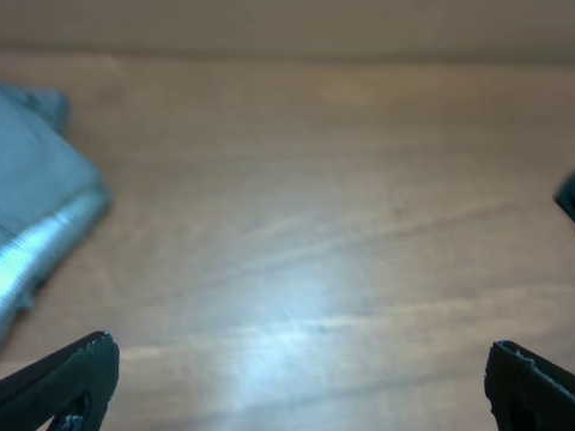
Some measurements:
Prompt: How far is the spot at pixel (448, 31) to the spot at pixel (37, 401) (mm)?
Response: Best guess: 641 millimeters.

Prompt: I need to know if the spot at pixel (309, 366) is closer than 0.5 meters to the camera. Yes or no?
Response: yes

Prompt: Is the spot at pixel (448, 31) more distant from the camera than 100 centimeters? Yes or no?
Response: no

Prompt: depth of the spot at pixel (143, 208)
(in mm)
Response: Looks like 440 millimeters.

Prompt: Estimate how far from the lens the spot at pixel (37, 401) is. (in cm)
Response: 7.0 centimeters.

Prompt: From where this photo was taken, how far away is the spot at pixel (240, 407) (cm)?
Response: About 37.3 centimeters from the camera.

